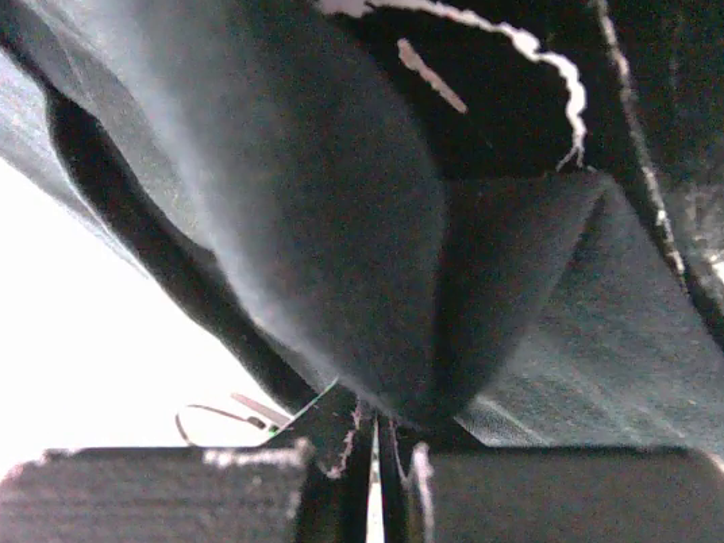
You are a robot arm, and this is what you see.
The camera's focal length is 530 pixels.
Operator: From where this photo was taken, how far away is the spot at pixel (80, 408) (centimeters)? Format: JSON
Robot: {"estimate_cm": 60.7}
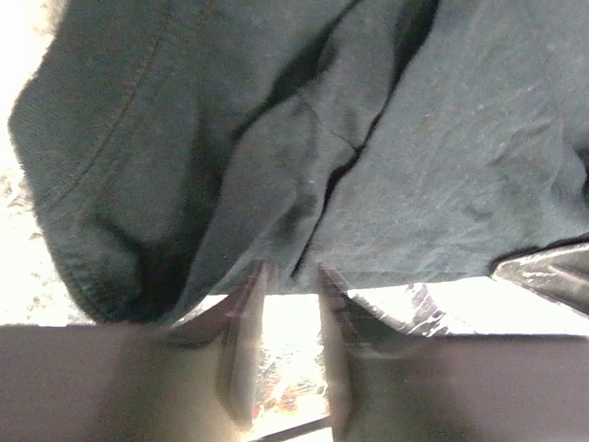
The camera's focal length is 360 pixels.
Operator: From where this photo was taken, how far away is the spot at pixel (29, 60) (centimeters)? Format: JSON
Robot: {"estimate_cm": 8.7}
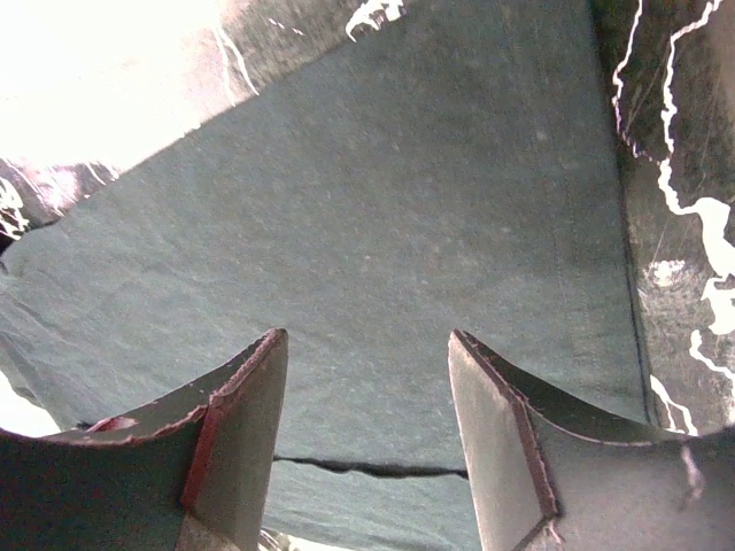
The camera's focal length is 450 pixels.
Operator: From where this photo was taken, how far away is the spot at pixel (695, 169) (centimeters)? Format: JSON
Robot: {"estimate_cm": 12.7}
